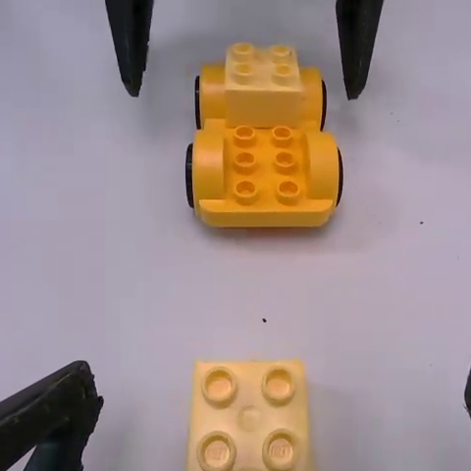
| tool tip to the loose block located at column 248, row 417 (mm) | 16 |
